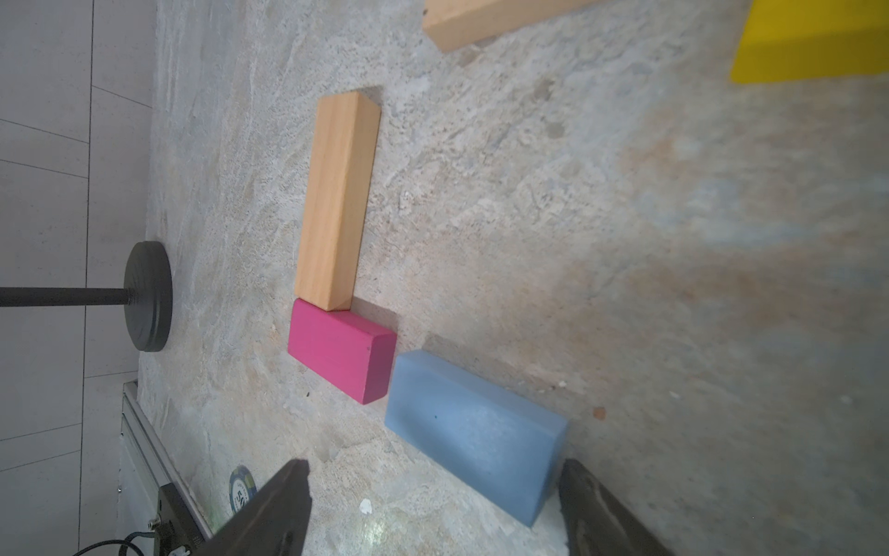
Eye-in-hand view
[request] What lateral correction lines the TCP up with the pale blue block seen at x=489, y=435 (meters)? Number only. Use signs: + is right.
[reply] +0.017
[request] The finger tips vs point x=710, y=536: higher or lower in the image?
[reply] higher
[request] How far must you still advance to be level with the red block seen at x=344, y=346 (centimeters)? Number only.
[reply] 5.0
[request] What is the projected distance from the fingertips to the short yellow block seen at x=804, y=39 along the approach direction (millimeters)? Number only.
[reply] 10
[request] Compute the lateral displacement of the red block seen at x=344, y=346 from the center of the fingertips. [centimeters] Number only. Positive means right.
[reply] -3.9
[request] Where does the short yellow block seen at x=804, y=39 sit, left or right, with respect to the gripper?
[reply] right
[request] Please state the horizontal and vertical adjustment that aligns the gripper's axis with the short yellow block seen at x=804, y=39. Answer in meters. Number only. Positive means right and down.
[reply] [+0.069, -0.101]
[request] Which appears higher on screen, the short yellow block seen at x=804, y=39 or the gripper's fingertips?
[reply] the short yellow block seen at x=804, y=39
